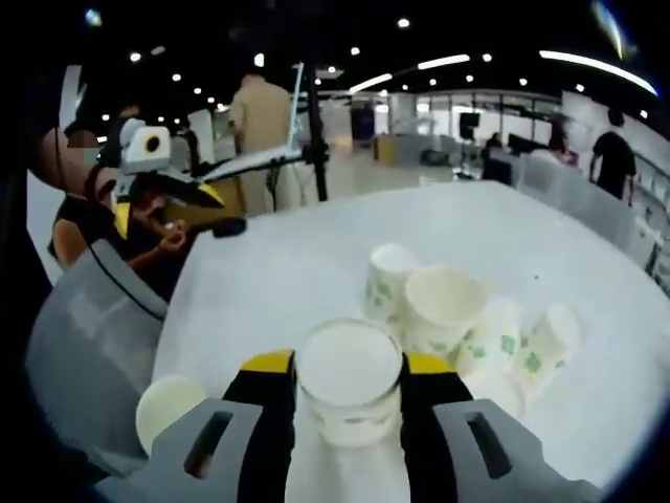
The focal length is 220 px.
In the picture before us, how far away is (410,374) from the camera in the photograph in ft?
0.272

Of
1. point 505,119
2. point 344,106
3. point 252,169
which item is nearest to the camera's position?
point 252,169

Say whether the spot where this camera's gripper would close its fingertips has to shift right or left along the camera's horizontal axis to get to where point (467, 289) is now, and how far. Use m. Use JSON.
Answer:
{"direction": "right", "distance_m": 0.094}

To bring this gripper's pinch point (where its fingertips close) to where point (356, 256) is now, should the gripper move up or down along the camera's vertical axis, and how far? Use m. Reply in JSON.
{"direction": "up", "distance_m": 0.055}

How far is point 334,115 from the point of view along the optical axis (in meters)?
4.652

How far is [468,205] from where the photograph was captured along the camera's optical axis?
57.6cm

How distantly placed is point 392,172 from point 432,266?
4515 mm

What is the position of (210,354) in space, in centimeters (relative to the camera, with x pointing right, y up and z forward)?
(-16.3, -11.9, 21.1)

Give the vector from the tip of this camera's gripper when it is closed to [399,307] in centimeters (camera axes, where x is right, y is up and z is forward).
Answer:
(4.0, 0.5, 7.9)

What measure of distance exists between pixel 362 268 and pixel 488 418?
0.305 metres

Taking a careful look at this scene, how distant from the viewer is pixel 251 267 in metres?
0.366

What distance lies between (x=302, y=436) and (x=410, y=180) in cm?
409.1

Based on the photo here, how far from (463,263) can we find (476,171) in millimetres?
4742

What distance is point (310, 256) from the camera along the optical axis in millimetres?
387

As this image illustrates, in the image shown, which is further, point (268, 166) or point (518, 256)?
point (268, 166)

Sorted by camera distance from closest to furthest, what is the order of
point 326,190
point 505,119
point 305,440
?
point 305,440, point 326,190, point 505,119

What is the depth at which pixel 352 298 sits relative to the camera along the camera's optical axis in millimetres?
292

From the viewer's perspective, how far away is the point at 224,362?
0.673 feet

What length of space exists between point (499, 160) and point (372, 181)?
254.3cm

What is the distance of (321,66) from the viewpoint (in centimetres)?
352.2

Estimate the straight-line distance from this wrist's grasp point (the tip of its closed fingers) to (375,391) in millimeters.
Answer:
45

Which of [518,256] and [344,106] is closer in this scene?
[518,256]

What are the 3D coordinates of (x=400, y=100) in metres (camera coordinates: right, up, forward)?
(1.344, 3.891, 4.432)

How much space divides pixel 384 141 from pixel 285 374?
5039 mm

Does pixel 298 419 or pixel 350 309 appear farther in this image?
pixel 350 309

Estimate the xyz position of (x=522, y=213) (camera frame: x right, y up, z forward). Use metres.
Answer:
(0.566, 0.137, 0.537)

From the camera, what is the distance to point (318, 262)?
0.368 metres
